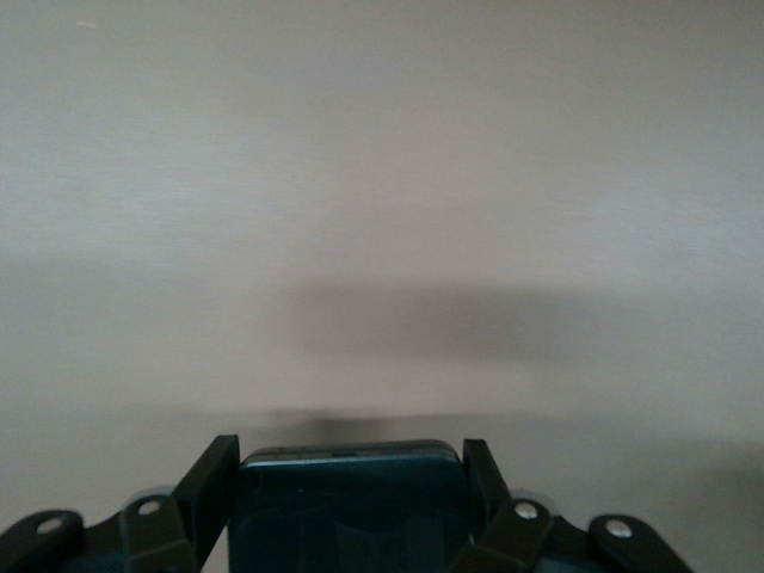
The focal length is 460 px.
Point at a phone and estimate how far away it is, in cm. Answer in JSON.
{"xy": [367, 507], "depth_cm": 13.4}
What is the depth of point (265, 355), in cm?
19.6
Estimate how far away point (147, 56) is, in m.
0.18
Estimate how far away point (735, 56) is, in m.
0.20
